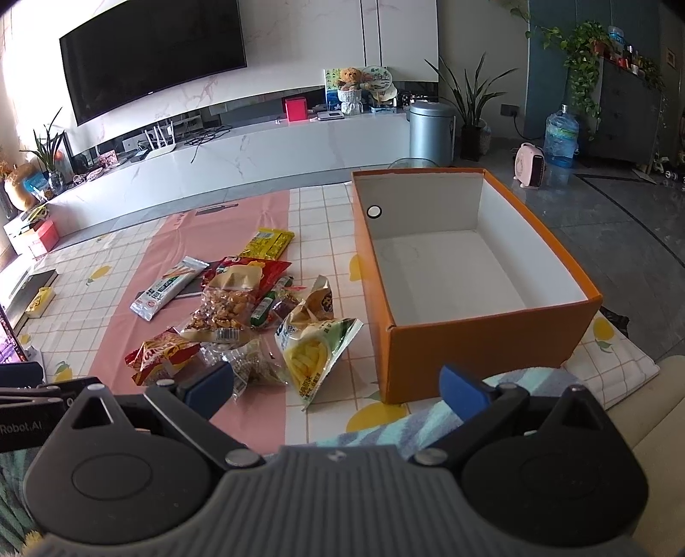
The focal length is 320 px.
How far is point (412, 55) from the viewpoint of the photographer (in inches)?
64.61

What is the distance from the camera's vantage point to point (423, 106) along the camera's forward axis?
4.970 feet

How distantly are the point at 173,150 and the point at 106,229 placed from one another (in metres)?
0.672

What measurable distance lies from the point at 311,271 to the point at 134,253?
1.321 feet

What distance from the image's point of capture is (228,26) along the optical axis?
1.280 metres

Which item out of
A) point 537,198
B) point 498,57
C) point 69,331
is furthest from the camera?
point 498,57

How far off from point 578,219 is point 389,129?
3.944 ft

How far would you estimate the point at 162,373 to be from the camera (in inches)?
12.08

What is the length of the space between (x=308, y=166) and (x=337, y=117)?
34.3 cm

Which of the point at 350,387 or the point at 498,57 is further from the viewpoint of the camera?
the point at 498,57

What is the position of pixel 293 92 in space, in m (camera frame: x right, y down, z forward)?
(-0.285, -1.254, 1.763)

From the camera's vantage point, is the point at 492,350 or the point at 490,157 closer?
the point at 492,350

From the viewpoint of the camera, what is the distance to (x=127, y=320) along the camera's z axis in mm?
426

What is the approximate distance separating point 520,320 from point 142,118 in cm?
230.8

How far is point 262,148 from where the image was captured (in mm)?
1702

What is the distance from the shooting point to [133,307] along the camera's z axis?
441 mm

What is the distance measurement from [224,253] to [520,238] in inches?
18.31

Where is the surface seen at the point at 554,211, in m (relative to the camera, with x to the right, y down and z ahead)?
(1.151, -0.419, 1.401)

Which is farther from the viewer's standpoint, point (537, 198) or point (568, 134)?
point (568, 134)

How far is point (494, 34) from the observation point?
5.060 feet

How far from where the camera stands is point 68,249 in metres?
0.653

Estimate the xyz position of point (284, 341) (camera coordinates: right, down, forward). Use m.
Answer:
(-0.053, 0.051, 0.311)

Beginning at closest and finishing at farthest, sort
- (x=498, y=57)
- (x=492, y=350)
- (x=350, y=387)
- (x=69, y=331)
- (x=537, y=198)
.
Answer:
(x=492, y=350)
(x=350, y=387)
(x=69, y=331)
(x=537, y=198)
(x=498, y=57)
